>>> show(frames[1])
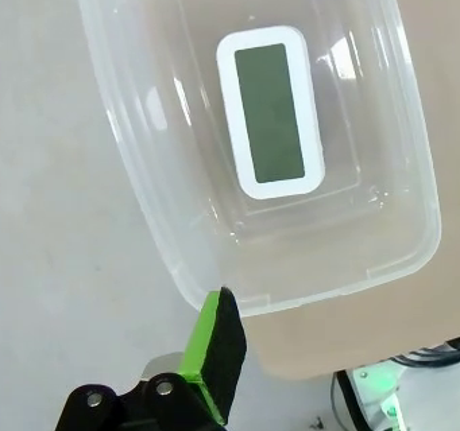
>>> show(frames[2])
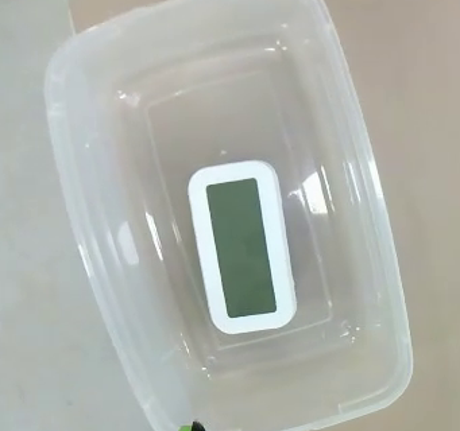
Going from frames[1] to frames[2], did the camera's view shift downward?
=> No
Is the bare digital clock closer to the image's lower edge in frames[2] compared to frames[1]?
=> Yes
